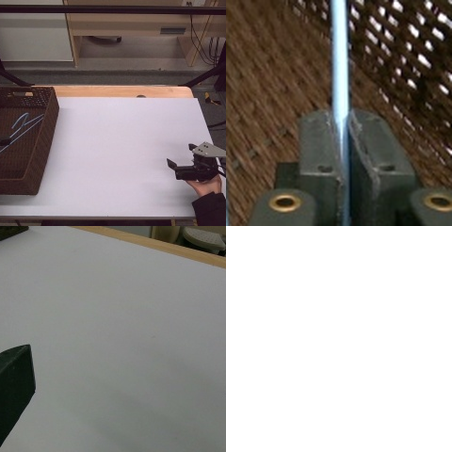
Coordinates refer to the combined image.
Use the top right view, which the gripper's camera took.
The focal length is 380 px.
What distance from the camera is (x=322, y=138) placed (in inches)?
3.60

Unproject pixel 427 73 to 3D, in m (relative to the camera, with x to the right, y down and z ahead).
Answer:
(0.049, -0.022, 0.220)

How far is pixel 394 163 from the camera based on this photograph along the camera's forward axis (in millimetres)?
82

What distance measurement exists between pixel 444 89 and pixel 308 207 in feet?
0.538

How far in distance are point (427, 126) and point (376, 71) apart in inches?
1.85

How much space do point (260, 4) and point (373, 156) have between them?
8.77 inches

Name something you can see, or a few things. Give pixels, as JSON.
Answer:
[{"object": "blue wire hanger", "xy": [340, 41]}]

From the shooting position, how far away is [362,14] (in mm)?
234

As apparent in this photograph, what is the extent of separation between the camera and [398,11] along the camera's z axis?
213 millimetres

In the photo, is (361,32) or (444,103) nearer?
(444,103)

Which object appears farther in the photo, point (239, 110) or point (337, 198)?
point (239, 110)

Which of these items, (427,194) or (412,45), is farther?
(412,45)

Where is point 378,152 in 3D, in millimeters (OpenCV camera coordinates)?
(9, 9, 86)

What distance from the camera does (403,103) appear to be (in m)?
0.246

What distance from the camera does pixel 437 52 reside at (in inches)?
8.20

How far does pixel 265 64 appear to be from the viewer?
0.831ft

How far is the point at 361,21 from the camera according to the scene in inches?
9.41
